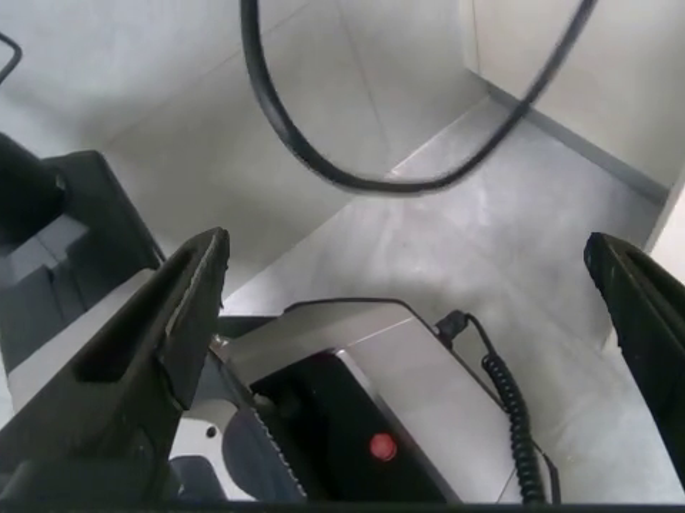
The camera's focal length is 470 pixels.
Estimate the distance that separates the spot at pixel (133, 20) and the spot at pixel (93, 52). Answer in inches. 2.3 in.
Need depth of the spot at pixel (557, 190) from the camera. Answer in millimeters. 811 mm.
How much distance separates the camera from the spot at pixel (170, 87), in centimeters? 60.4 cm.
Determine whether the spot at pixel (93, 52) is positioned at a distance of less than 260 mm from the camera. No.
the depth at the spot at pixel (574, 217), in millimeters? 783 mm.
